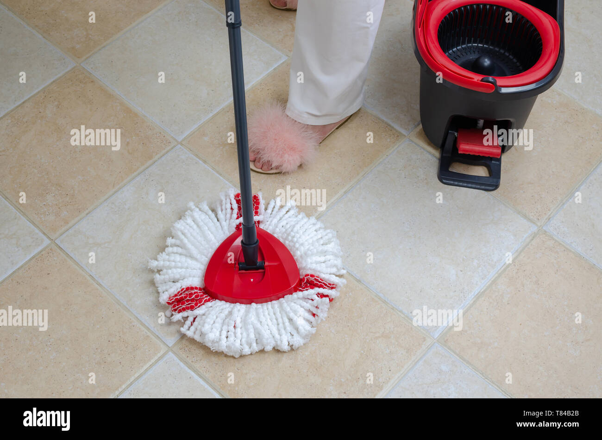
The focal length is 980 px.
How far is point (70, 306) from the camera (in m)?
1.738
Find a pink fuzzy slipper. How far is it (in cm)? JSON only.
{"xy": [280, 139], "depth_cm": 187.7}
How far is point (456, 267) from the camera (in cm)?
180.5
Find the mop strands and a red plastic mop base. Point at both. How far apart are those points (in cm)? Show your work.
Mop strands: pixel (248, 307), depth: about 168.5 cm
Red plastic mop base: pixel (252, 280), depth: about 169.7 cm
Gap in the image plane: about 4.6 cm
Depth gap = 169.7 - 168.5 = 1.2 cm
Total distance = sqrt(gap in the image plane^2 + depth gap^2) = sqrt(4.6^2 + 1.2^2) = 4.8 cm
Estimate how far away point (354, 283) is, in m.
1.774
